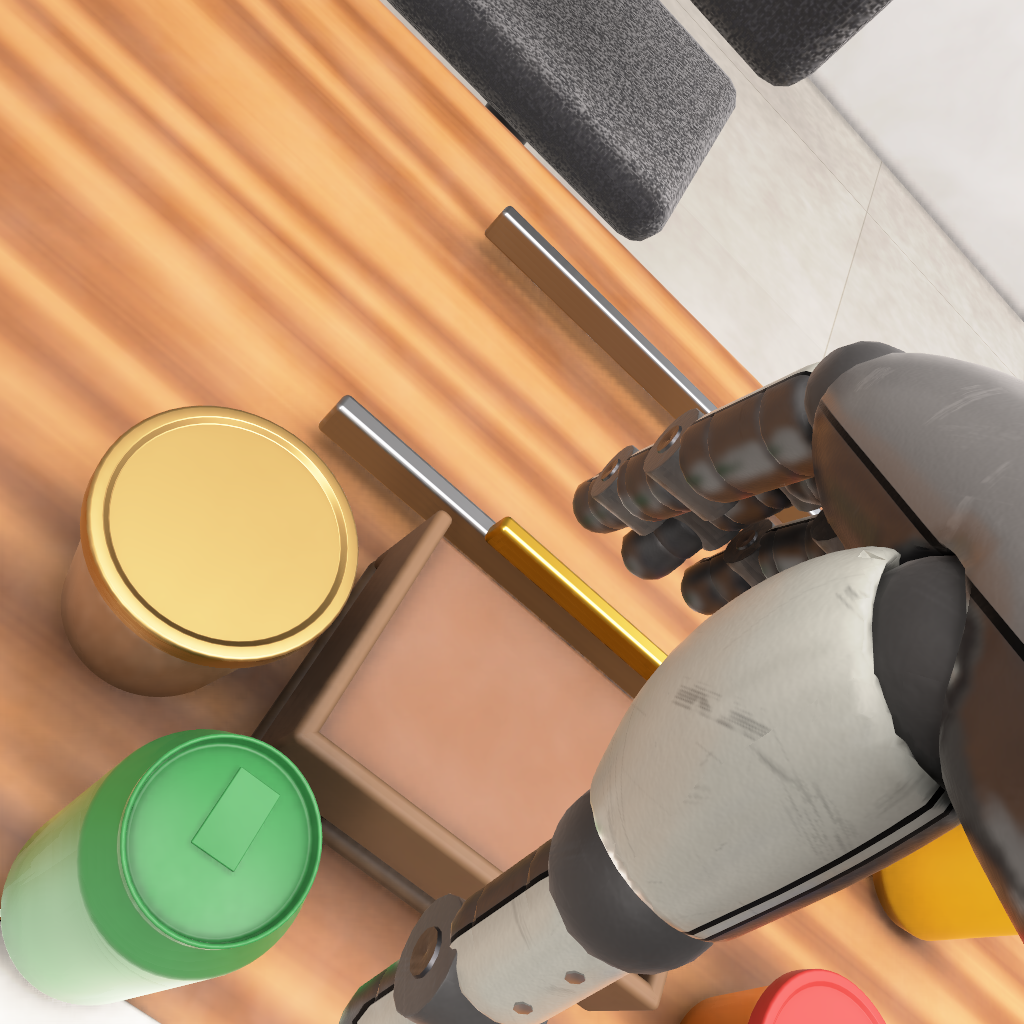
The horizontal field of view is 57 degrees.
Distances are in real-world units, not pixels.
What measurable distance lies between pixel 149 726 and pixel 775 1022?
29.0cm

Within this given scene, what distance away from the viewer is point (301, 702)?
1.129 feet

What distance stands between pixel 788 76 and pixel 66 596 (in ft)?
2.978

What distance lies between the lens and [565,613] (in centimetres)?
47.1

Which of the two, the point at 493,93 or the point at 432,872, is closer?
the point at 432,872

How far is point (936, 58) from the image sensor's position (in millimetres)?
2892

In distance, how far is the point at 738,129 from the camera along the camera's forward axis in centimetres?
260.9

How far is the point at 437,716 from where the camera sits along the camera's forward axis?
367 millimetres

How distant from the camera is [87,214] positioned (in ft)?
1.439

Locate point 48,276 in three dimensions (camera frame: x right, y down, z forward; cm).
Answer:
(-20.5, -10.4, 41.5)

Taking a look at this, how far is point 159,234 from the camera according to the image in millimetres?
457

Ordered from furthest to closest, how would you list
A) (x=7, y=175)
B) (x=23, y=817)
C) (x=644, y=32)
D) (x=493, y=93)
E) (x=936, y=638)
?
(x=644, y=32) → (x=493, y=93) → (x=7, y=175) → (x=23, y=817) → (x=936, y=638)

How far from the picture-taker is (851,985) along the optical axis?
1.422 feet

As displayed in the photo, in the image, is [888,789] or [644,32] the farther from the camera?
[644,32]

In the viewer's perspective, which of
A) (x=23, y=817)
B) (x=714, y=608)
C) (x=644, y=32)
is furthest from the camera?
(x=644, y=32)

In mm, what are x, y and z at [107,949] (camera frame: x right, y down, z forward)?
(-102, 111, 238)

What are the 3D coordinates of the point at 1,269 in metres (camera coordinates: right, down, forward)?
(-0.220, -0.104, 0.403)

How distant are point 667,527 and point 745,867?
106mm

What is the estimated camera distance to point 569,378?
23.36 inches

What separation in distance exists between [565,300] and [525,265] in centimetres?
3.3

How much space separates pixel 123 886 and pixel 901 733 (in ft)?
0.708

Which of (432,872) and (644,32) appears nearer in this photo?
(432,872)

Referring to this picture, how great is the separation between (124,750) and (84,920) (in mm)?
123
